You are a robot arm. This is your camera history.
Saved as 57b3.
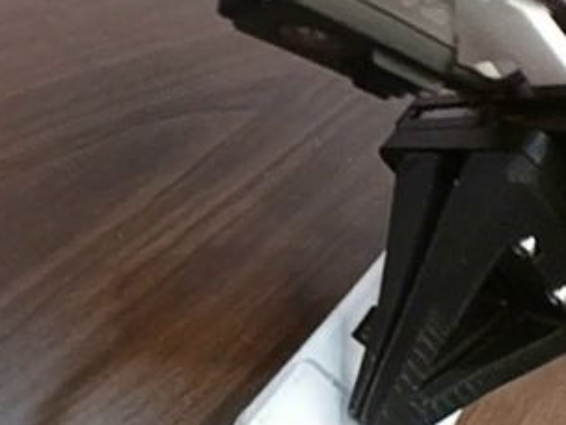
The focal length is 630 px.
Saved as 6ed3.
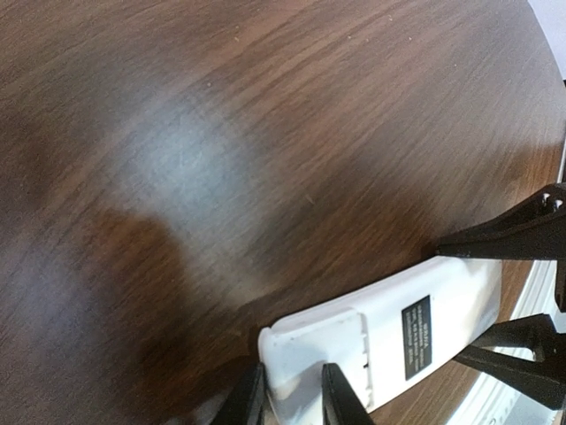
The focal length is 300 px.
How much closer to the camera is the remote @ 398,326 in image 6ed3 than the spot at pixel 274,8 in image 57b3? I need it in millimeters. 27 mm
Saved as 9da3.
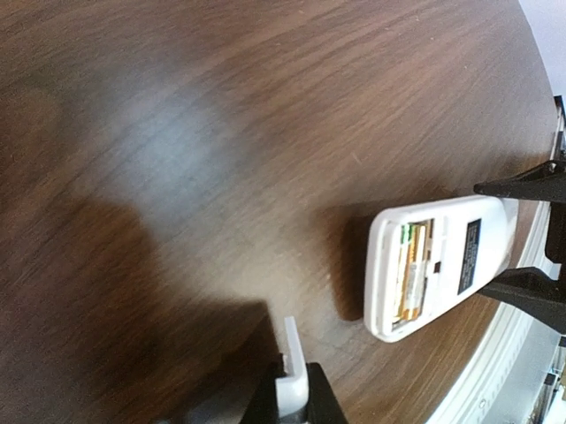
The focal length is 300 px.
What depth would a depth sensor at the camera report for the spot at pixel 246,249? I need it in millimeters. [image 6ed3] ~100 mm
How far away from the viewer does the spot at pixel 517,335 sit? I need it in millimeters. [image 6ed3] ~132 mm
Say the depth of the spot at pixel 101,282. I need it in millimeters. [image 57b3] ~190 mm
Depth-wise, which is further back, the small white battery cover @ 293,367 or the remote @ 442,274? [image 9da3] the remote
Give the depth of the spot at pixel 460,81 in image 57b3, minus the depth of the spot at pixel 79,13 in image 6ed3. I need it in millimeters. 92 mm
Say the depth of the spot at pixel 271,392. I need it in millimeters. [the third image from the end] ~169 mm
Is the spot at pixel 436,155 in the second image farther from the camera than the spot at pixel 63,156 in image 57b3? no
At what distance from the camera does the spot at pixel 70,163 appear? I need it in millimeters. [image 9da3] ~70 mm
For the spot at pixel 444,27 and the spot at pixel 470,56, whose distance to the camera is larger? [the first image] the spot at pixel 470,56
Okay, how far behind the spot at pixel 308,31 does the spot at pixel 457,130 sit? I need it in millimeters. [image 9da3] ~57 mm
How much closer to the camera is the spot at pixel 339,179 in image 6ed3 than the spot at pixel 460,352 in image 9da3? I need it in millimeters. 65 mm
